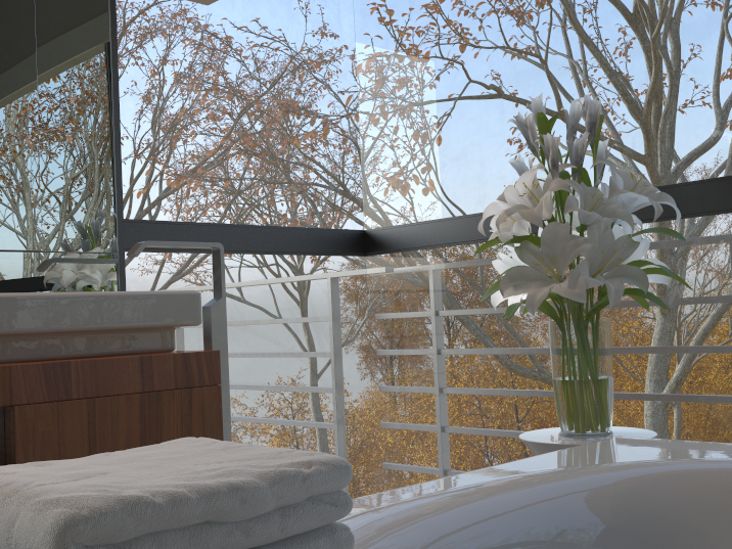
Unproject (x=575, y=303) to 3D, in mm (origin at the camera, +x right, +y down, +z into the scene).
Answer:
(479, 66, 2082)

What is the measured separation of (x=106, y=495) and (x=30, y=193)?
5.87 ft

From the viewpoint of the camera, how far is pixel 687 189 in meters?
2.37

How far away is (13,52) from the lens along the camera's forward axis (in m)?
2.34

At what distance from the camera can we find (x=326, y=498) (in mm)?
861

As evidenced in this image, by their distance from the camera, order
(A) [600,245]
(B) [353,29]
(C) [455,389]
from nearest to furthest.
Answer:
(A) [600,245]
(B) [353,29]
(C) [455,389]

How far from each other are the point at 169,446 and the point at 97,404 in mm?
989

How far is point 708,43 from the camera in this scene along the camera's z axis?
4.34 m

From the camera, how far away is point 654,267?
2051 mm

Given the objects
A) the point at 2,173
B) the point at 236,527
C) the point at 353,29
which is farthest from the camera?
the point at 353,29

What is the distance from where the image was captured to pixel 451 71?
5599 mm

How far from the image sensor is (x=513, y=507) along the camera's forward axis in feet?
4.40

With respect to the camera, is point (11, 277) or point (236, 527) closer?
point (236, 527)

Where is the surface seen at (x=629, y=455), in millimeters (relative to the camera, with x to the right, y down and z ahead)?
(463, 318, 1597)

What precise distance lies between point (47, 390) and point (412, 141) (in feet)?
13.4

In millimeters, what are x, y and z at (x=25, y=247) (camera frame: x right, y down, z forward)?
(-877, -68, 2325)

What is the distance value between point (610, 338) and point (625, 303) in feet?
15.4

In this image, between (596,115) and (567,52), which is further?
(567,52)

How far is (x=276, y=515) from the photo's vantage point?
819 millimetres

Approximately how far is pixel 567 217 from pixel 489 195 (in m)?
3.16

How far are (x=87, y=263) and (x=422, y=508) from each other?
1.51 m

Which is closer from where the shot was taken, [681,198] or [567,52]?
[681,198]

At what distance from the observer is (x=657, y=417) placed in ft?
47.4
